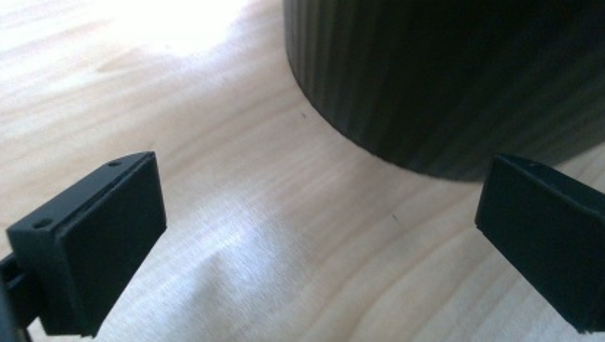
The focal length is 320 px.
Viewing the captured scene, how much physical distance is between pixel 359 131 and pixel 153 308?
4.66 inches

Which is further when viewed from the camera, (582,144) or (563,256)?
(582,144)

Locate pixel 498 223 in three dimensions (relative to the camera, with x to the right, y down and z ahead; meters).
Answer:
(0.051, 0.014, 0.082)

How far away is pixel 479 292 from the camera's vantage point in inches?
5.37

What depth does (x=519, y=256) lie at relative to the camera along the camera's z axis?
0.08 m

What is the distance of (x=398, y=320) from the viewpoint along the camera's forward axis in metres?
0.13

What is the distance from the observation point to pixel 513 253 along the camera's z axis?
77 millimetres

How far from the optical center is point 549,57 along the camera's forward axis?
83 millimetres

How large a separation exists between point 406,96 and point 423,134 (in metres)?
0.02

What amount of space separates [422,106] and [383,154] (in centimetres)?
4.1

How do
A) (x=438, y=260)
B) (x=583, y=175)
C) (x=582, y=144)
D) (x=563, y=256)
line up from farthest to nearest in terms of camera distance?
(x=583, y=175) → (x=438, y=260) → (x=582, y=144) → (x=563, y=256)

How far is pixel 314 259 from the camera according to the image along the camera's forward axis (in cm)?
13.9

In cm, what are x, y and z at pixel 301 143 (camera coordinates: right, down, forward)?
(0.0, -1.4, 16.5)

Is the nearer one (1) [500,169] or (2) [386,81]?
(1) [500,169]

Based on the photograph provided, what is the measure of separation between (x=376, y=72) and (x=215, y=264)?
0.10 meters

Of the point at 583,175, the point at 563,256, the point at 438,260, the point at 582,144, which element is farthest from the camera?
the point at 583,175

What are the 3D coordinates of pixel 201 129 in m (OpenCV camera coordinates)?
(-0.052, -0.021, 0.165)

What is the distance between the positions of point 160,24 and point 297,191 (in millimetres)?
141

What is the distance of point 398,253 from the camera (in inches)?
5.60

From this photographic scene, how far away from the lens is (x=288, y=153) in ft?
0.53

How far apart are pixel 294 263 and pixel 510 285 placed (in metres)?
0.10

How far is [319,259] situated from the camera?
5.47 inches

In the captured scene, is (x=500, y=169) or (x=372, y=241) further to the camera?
(x=372, y=241)
